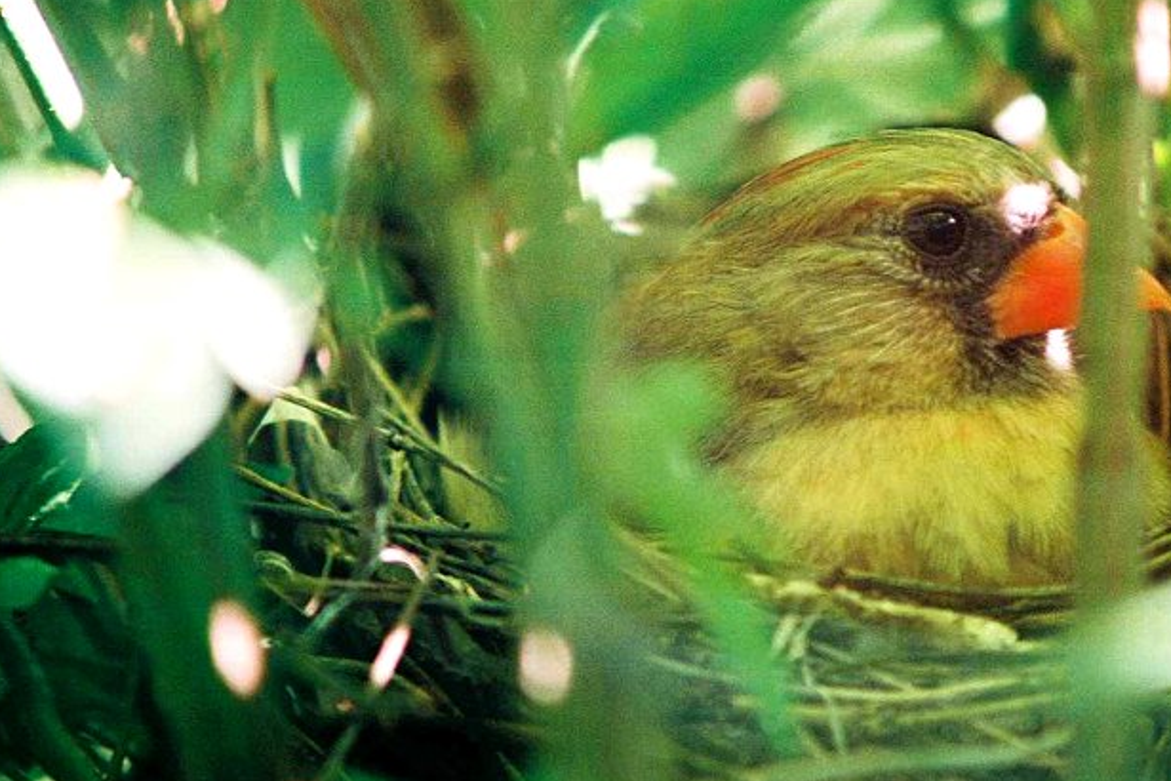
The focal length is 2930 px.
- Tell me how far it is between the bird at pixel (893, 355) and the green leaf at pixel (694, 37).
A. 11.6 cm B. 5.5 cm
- B
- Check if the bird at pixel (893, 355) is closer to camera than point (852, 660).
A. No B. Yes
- A
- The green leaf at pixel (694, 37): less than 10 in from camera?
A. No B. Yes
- A
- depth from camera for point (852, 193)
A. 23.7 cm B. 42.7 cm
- B
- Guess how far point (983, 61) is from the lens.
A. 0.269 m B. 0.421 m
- B
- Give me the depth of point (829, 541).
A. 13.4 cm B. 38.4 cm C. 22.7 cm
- B
